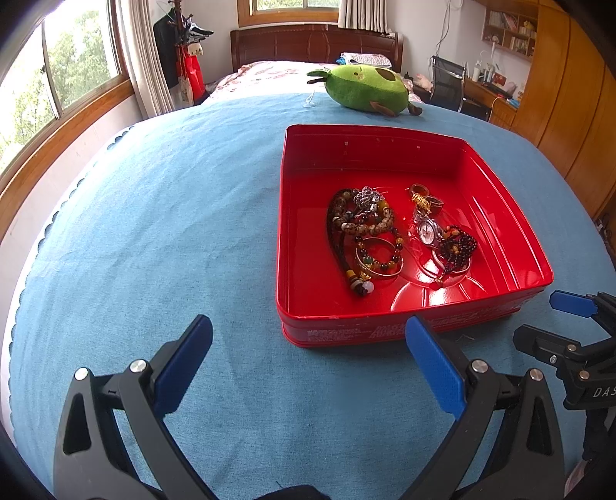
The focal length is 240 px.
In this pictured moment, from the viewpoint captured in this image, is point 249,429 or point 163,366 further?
point 249,429

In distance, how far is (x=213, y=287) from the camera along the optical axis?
8.03 inches

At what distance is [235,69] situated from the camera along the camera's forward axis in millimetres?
1850

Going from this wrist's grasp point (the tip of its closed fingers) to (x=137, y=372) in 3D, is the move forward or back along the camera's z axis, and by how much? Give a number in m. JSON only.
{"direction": "back", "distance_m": 0.076}

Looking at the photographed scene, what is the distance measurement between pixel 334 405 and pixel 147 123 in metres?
0.767

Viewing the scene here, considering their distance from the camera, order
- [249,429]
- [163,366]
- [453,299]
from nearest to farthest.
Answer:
[163,366] < [249,429] < [453,299]

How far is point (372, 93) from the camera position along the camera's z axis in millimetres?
382

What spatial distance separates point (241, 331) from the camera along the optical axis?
0.181 m

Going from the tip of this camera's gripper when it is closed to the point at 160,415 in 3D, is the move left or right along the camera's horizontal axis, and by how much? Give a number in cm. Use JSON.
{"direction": "left", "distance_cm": 4.3}

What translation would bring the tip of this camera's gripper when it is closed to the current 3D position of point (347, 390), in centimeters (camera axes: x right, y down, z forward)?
(2.9, 6.8, 2.5)

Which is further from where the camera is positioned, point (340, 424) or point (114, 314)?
point (114, 314)

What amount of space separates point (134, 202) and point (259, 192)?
0.667 feet

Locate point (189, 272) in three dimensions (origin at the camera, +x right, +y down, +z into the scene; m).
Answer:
(-0.117, 0.018, 0.212)

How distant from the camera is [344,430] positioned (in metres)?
0.137

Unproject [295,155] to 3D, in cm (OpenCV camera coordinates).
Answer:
(-1.7, -12.1, 27.4)

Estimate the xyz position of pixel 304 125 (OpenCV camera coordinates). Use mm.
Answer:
(-5, -150, 249)

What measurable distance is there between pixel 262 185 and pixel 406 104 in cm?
37.8

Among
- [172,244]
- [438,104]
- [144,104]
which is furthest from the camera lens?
[438,104]

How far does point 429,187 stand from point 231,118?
0.410 meters

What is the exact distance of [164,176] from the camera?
12.24 inches

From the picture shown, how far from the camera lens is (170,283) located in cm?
20.5

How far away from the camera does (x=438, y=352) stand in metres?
0.072

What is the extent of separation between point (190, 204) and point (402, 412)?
31.7 centimetres

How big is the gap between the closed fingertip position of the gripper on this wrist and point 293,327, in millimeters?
14

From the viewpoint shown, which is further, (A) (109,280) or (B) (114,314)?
(A) (109,280)

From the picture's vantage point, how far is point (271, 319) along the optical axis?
0.618ft

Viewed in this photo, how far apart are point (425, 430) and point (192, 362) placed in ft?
0.576
